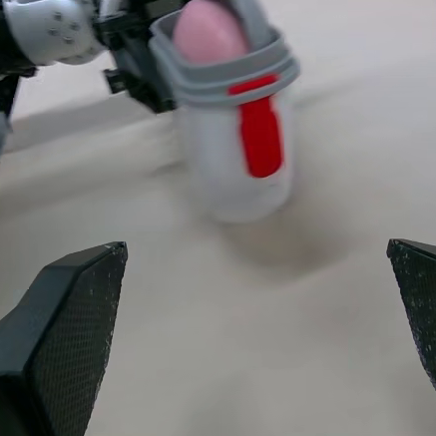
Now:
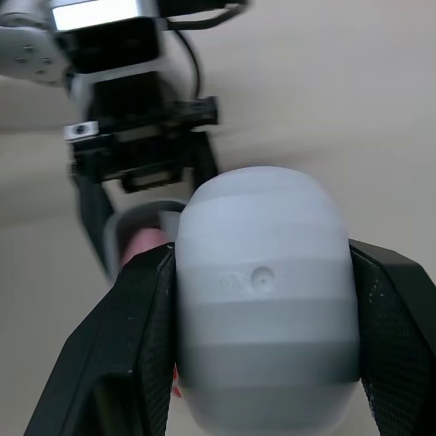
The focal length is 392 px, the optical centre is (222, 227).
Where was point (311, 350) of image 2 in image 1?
moved
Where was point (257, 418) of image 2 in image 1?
moved
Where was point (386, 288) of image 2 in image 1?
on the gripper
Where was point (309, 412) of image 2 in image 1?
moved
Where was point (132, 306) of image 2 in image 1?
on the gripper
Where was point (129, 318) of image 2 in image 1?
on the gripper
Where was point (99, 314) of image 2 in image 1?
on the gripper
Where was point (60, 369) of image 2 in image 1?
on the gripper
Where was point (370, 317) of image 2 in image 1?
on the gripper
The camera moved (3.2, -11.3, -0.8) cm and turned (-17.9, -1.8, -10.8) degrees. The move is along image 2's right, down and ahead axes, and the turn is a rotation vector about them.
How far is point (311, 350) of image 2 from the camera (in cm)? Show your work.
Match in image 1: it moved, so can't triangulate
Depth ≈ 7.3 cm
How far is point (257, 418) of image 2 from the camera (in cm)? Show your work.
Match in image 1: it moved, so can't triangulate
Depth ≈ 7.6 cm
